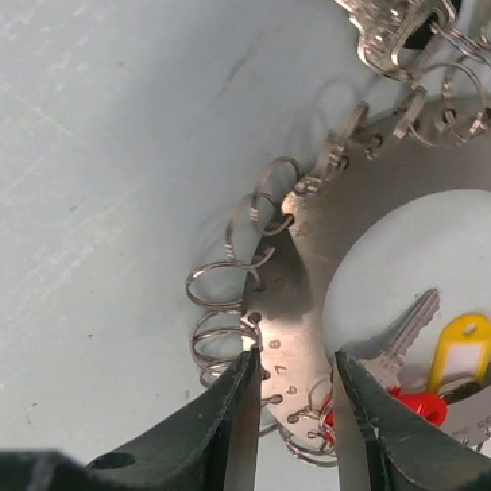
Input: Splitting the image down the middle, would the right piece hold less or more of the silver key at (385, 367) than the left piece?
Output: More
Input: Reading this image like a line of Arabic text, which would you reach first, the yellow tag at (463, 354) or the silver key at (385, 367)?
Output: The yellow tag
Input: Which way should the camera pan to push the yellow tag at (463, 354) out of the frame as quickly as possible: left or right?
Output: Left
